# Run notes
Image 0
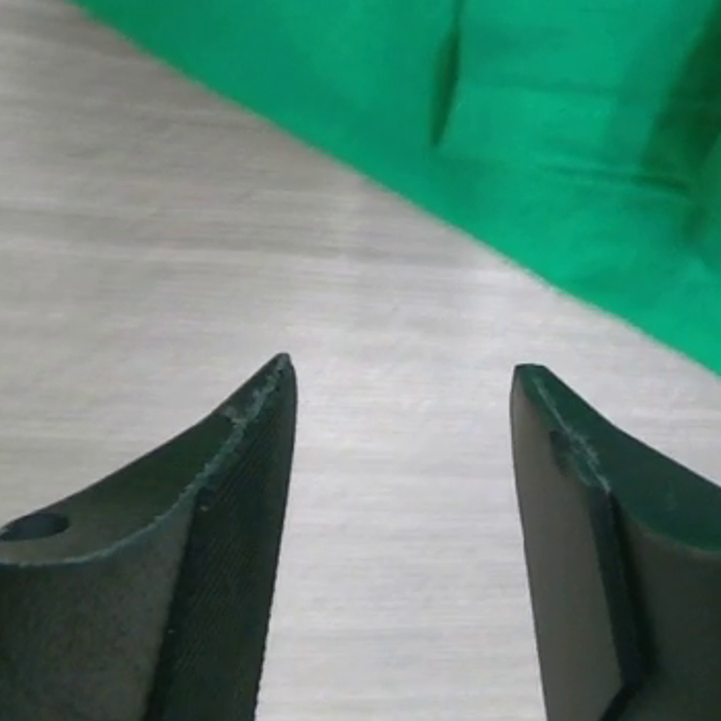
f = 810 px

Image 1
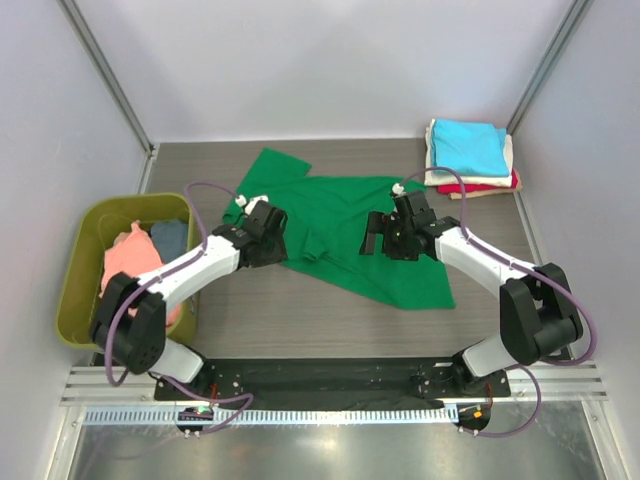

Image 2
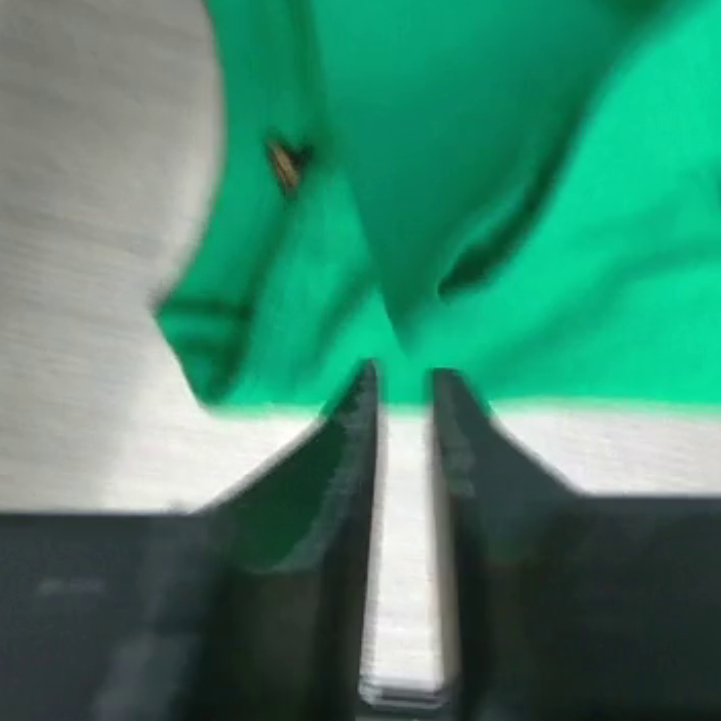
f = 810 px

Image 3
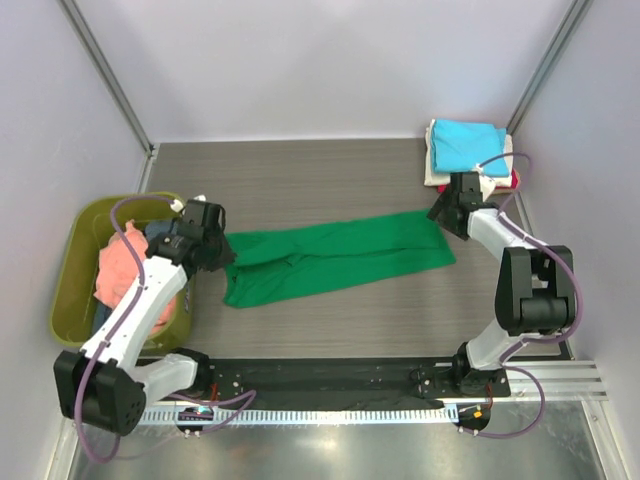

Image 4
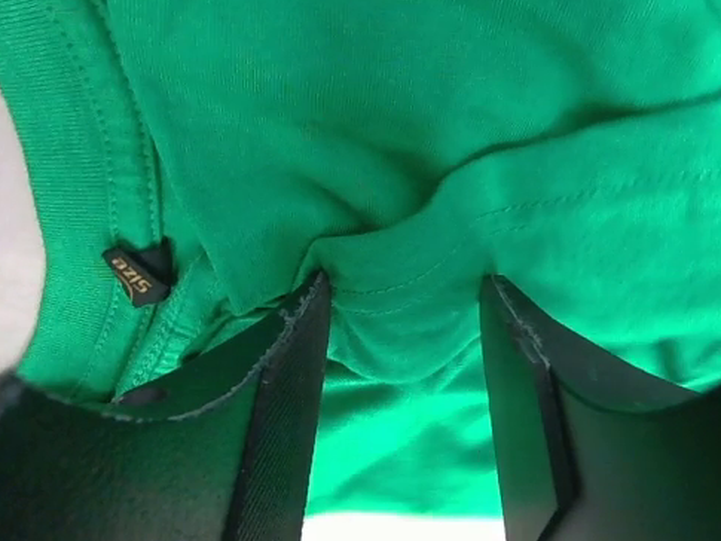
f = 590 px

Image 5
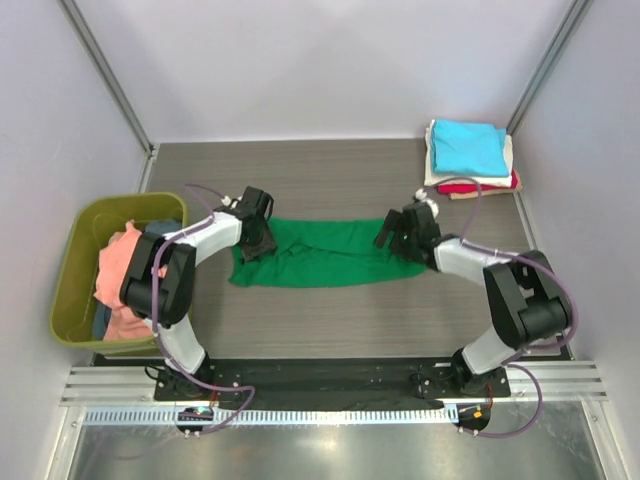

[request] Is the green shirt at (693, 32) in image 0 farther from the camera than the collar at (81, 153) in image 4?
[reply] Yes
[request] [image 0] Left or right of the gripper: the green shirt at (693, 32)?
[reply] Right
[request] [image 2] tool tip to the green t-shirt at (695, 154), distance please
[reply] Around 7.0 inches
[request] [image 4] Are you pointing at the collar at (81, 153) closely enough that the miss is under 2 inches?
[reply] No
